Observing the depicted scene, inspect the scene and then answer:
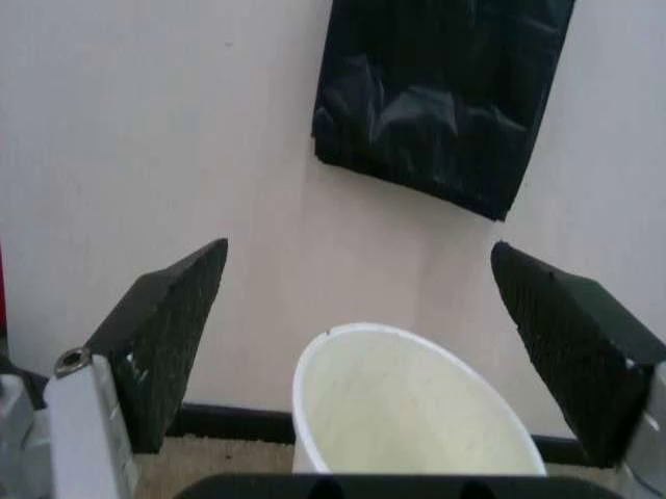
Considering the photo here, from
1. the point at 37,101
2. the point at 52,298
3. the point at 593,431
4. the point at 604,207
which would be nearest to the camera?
the point at 593,431

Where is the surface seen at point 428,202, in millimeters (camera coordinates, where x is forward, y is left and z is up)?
(553, -156, 66)

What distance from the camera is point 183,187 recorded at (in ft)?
1.594

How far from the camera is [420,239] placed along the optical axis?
56.9 cm

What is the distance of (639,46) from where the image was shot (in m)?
0.524

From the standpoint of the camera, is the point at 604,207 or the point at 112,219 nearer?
the point at 112,219

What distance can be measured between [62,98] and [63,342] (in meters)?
0.280

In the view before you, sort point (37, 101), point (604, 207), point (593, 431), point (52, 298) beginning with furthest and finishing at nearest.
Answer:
point (604, 207) > point (52, 298) > point (37, 101) > point (593, 431)

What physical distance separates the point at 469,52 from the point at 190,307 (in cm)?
46.3

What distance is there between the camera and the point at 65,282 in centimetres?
49.7

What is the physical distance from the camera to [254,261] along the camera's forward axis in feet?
1.752

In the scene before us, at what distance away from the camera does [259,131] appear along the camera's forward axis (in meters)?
0.481

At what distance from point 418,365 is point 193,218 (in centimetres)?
36.5

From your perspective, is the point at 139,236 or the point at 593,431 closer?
the point at 593,431

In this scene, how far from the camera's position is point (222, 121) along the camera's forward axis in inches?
18.45

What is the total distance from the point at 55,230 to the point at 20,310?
0.383 ft

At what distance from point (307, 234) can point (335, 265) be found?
0.063 meters

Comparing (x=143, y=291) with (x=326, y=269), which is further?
(x=326, y=269)

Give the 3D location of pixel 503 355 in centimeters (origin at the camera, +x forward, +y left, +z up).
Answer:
(66.4, -33.5, -14.6)

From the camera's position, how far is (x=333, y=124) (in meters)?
0.467

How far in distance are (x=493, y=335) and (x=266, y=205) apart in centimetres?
46.3

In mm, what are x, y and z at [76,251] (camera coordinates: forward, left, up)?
(487, 375, 6)

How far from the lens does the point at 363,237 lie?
552mm
